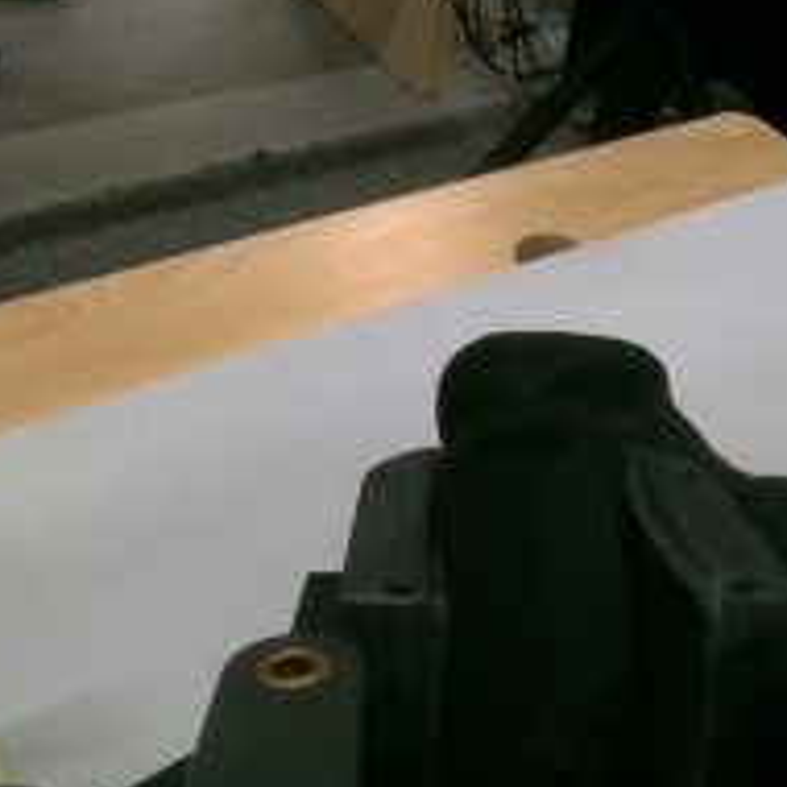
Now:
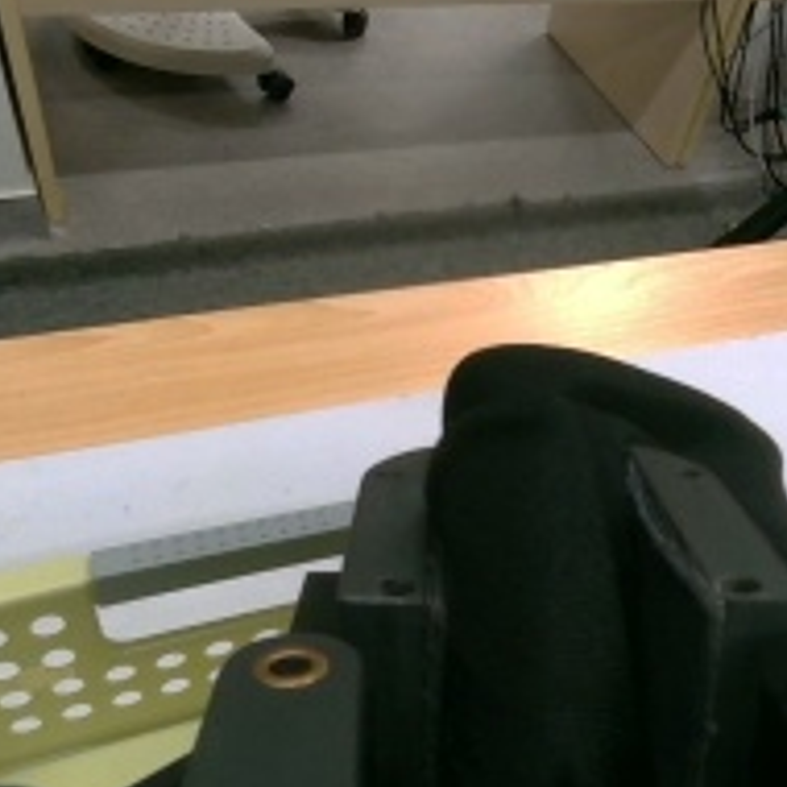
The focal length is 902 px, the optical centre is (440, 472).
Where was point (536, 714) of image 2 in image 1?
on the gripper
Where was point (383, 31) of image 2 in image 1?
out of view
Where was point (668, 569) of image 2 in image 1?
on the gripper
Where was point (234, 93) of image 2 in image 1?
out of view
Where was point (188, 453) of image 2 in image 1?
out of view
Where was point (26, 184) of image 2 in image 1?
out of view
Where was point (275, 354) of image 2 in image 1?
out of view
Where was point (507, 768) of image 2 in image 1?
on the gripper
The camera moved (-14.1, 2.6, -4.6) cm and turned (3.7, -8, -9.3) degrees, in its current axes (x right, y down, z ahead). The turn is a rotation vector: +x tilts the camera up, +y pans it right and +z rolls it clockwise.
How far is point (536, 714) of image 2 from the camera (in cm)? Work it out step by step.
In image 1: it moves with the camera, so can't triangulate
Depth ≈ 8.4 cm
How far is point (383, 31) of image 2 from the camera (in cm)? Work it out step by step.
In image 1: out of view, so can't triangulate
Depth ≈ 195.3 cm
